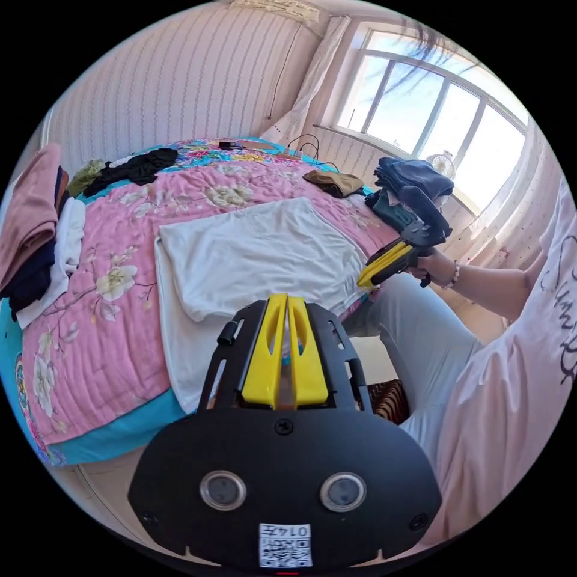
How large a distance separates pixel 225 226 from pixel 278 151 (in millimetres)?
1345

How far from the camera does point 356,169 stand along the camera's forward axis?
5.026 ft

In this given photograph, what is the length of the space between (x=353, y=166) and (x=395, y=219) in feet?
4.753

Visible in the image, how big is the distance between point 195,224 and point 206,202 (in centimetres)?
17.7

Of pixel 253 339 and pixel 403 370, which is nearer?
pixel 253 339

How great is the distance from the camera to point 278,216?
1.581ft

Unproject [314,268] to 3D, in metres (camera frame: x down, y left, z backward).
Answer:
(-0.063, -0.059, -0.399)

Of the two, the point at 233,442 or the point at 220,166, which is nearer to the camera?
the point at 233,442

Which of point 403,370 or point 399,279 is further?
point 399,279

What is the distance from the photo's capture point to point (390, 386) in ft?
1.165

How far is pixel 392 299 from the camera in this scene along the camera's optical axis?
48.3 cm

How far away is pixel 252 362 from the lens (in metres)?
0.074

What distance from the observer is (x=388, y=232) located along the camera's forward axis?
0.650 metres

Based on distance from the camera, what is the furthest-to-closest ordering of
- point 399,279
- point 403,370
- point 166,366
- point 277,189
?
point 277,189 → point 399,279 → point 403,370 → point 166,366

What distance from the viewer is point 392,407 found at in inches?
11.55

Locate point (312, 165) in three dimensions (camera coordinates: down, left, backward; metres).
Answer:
(-0.983, -0.173, -1.063)

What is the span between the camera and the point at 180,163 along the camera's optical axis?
2.280 feet

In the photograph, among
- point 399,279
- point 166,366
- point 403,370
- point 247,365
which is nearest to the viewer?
point 247,365

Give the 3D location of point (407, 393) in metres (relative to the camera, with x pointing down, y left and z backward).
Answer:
(0.242, -0.290, -0.319)

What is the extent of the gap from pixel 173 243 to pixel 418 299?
64.9cm

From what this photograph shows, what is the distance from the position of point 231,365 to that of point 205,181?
2.520 ft

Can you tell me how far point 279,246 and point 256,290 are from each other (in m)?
0.148

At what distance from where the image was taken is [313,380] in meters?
0.067
